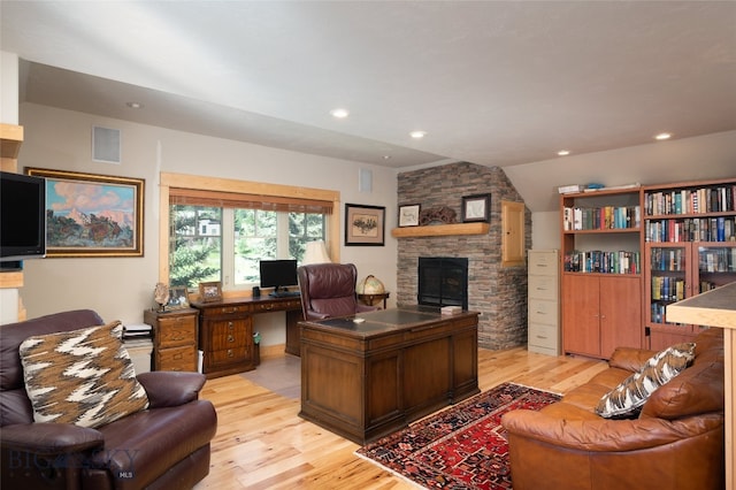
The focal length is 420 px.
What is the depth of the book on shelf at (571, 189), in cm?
519.1
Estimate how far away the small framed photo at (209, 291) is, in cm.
465.2
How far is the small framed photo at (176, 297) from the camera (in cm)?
439.1
